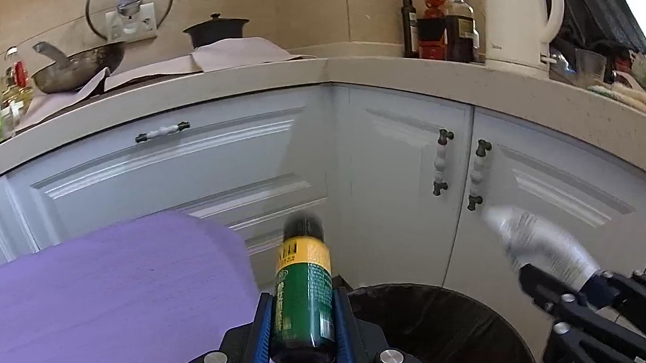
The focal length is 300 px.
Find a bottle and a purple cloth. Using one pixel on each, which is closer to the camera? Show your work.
Bottle: at (302, 334), depth: about 9.2 cm
Purple cloth: at (66, 337), depth: about 19.8 cm
Comparison: 9.2 < 19.8
Closer: bottle
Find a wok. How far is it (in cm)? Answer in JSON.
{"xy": [69, 72], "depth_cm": 51.8}
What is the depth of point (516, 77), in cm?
27.7
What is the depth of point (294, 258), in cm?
11.5
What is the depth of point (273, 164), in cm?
72.1
